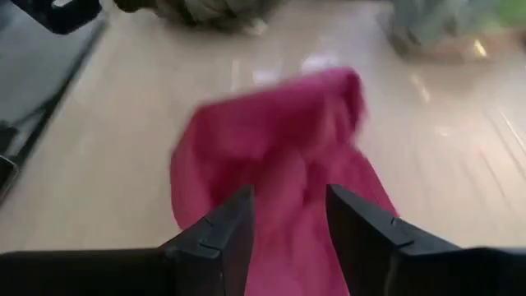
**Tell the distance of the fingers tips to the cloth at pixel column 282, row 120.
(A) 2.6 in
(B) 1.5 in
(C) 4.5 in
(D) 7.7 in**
D

